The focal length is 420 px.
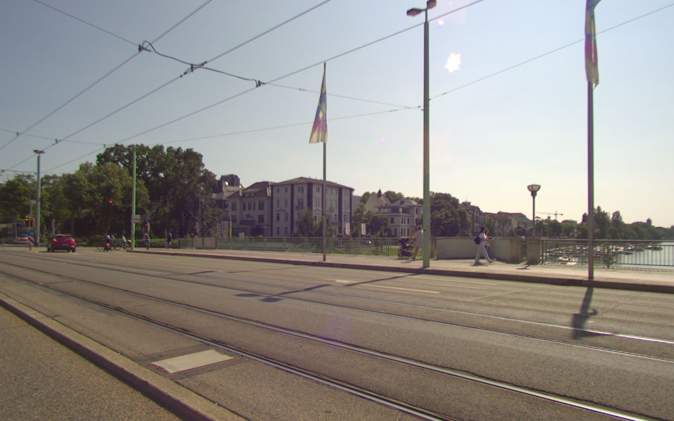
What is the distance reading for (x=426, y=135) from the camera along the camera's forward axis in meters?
17.6

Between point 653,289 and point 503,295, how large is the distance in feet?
15.9

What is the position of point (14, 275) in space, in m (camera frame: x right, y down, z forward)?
(-11.41, 2.23, 14.90)

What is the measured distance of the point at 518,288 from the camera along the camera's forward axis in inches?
481

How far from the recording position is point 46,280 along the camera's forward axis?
1300cm

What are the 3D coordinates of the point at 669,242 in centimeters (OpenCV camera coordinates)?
(1229, 114, 1568)

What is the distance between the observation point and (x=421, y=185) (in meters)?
17.5

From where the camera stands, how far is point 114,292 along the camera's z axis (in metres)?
10.2

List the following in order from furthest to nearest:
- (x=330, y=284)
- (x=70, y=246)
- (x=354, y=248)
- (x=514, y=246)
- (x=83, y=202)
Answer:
(x=83, y=202), (x=70, y=246), (x=354, y=248), (x=514, y=246), (x=330, y=284)

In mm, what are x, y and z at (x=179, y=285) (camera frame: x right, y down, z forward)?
(-4327, 1999, 11556)

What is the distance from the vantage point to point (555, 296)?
1045 cm

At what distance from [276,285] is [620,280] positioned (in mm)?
10355

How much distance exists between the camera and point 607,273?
49.1ft

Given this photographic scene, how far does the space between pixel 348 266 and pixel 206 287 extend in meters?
9.43

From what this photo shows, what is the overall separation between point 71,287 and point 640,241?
63.5ft

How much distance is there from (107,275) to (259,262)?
10.3m

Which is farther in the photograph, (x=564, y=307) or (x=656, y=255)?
(x=656, y=255)

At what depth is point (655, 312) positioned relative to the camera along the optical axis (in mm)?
8143

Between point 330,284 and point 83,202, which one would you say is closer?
point 330,284

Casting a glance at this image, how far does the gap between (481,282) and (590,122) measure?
600 centimetres

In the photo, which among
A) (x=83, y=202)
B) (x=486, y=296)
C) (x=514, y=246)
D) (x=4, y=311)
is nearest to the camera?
(x=4, y=311)

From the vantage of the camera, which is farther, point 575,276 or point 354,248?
point 354,248

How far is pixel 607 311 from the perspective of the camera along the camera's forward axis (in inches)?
323
